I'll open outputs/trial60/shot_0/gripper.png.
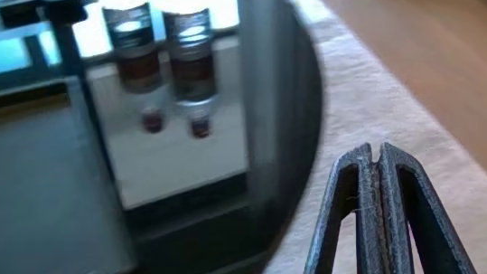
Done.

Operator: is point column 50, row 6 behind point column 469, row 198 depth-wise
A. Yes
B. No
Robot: B
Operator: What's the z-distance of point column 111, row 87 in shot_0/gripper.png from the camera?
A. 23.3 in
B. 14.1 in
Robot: A
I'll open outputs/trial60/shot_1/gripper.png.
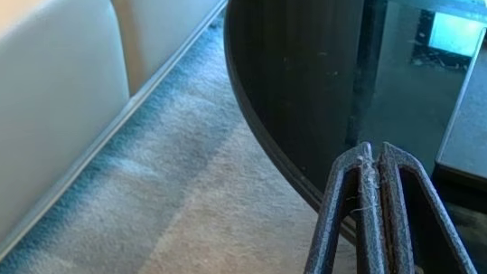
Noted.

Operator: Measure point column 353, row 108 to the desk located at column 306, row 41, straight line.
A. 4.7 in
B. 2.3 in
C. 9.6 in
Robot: A
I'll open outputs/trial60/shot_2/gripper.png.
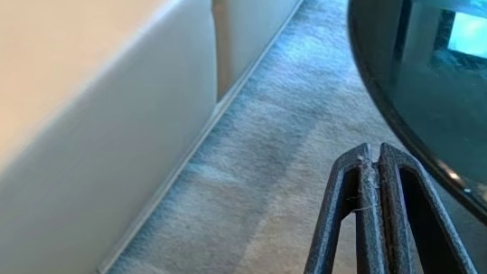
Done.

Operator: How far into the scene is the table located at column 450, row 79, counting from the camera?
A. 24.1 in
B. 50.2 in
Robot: A
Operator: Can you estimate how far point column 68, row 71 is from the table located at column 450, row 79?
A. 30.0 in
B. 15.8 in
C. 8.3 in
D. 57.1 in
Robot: B
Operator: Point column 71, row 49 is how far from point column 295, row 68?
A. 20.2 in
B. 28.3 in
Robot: B
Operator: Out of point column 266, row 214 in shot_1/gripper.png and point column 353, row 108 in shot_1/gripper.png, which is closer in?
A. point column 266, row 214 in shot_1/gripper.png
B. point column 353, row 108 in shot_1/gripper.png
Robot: B
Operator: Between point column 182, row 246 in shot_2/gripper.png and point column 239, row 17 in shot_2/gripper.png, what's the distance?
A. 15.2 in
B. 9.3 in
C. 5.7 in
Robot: A
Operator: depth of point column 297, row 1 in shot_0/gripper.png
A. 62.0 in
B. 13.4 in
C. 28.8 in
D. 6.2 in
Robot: A
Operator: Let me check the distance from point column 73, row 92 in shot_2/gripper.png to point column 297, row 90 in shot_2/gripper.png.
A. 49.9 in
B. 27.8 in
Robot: B
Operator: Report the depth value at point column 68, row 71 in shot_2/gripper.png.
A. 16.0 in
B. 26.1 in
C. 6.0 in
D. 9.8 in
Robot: B
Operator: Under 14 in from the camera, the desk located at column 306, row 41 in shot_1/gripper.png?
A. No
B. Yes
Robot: A
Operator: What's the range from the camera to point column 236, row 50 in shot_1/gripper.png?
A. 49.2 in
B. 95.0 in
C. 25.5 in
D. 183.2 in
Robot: C
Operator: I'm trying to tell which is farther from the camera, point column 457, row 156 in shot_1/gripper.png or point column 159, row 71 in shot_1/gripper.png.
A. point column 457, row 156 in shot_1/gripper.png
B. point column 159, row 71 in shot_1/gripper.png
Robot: B
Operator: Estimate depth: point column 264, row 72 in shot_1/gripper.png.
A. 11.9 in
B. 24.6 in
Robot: B
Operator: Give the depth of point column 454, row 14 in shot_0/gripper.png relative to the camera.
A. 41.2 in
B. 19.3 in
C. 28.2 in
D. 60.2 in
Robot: D
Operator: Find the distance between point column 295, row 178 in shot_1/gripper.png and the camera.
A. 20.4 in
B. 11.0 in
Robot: A
